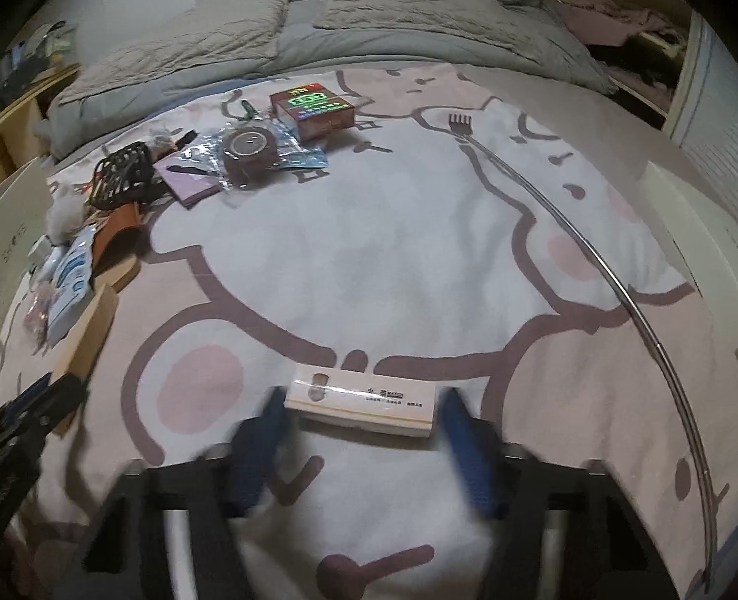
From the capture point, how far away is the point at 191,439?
0.104 metres

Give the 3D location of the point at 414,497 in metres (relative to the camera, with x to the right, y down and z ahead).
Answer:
(0.017, 0.073, 0.094)

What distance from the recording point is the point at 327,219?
184mm

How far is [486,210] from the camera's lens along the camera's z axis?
190 mm

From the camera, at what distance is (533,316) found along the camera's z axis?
13.7 centimetres

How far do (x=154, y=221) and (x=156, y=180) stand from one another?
6.3 centimetres

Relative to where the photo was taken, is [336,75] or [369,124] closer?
[369,124]

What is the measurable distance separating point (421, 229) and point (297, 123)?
14.6cm

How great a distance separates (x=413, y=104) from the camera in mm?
323

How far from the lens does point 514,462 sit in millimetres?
68

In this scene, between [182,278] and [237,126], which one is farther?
[237,126]

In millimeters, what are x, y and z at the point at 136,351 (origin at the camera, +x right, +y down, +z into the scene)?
(-129, 27, 127)

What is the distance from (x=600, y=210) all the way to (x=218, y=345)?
0.942 feet

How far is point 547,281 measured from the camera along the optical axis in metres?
0.151

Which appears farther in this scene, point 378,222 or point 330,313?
point 378,222

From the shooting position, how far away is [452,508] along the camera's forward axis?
0.292 feet

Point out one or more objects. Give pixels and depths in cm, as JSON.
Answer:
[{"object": "matchbox", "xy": [359, 407], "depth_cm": 9.8}]

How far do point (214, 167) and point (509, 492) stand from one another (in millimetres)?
282
